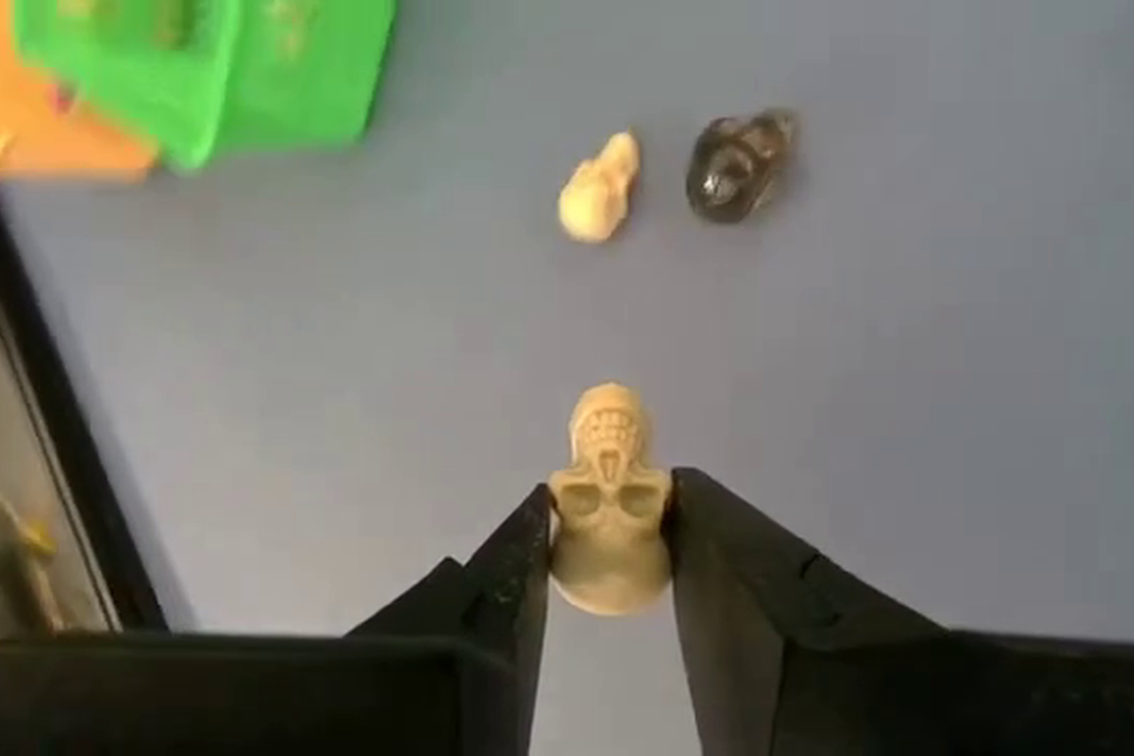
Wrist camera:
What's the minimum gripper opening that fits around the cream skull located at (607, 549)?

1.5 centimetres, roughly.

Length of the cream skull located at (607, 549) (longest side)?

I'd guess 3.2 centimetres.

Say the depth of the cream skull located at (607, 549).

I'd estimate 9.1 centimetres.

